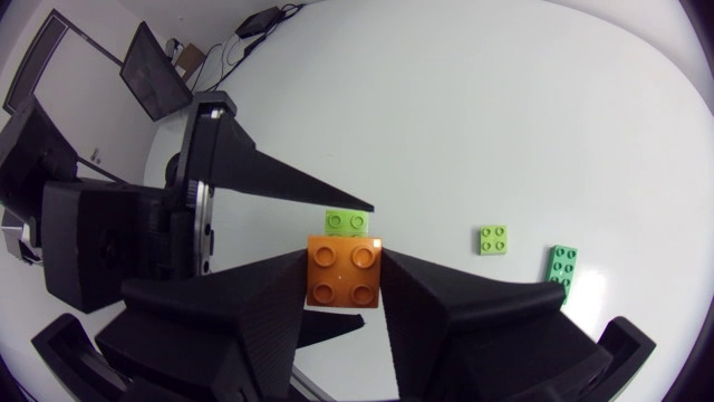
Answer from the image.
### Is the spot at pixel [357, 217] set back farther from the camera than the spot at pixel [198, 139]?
Yep.

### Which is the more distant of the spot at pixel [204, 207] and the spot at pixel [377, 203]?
The spot at pixel [377, 203].

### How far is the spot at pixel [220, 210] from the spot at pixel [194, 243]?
Approximately 17.9 in.

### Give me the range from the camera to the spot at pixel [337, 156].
Approximately 16.2 in.

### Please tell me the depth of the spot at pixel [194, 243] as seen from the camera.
Approximately 4.3 in.

